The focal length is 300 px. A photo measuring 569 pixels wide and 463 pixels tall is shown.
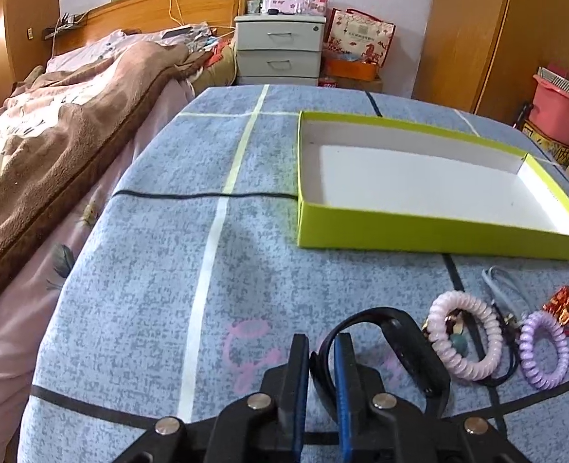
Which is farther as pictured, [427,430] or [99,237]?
[99,237]

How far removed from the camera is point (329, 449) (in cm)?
10.1

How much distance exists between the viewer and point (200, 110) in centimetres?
35.3

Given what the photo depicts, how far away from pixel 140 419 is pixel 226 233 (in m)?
0.123

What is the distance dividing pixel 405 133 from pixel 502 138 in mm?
240

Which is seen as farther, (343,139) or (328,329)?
(343,139)

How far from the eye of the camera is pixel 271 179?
23.9cm

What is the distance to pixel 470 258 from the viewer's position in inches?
7.11

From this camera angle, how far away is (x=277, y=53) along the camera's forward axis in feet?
3.902

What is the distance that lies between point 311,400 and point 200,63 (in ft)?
3.953

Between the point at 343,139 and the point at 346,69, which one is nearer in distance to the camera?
the point at 343,139

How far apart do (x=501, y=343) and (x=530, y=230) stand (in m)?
0.091

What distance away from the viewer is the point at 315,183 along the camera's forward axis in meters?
0.234

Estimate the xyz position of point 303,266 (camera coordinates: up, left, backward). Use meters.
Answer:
(-0.021, -0.011, -0.177)

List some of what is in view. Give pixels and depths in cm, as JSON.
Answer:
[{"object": "black wristband", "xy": [402, 349], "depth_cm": 11.5}]

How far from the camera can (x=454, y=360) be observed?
0.372ft

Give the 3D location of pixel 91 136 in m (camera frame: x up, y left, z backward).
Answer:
(0.193, 0.376, -0.472)

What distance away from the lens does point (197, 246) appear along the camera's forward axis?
18.3cm
